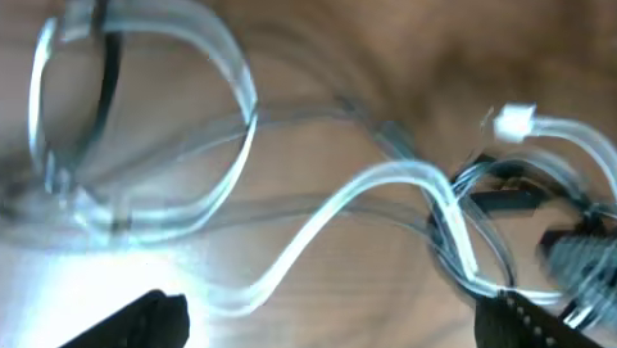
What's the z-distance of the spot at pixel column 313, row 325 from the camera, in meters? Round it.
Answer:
Roughly 0.28 m from the viewpoint.
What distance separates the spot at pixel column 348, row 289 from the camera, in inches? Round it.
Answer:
Depth: 11 in.
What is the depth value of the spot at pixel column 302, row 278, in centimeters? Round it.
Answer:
Roughly 26 cm.
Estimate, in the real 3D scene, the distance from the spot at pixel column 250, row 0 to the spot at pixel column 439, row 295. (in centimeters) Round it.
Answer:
approx 25 cm
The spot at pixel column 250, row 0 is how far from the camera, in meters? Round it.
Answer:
It's roughly 0.22 m from the lens.
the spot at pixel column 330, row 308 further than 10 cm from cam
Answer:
Yes
